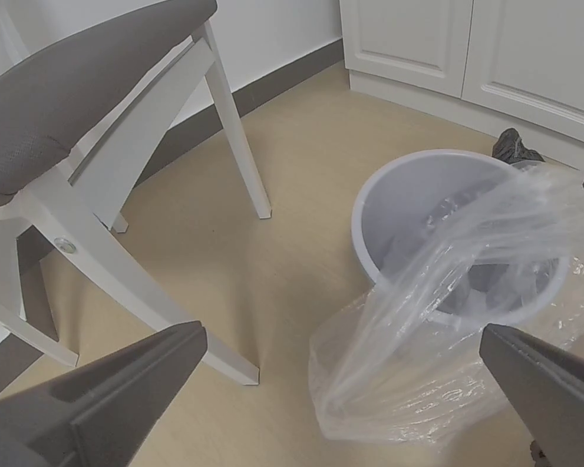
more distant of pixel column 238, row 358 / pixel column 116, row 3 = pixel column 116, row 3
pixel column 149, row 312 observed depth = 0.249 m
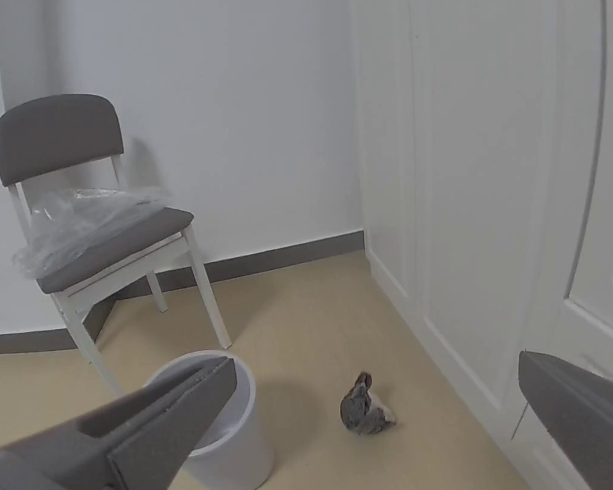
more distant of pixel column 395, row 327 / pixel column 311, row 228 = pixel column 311, row 228
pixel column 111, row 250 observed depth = 0.635 m
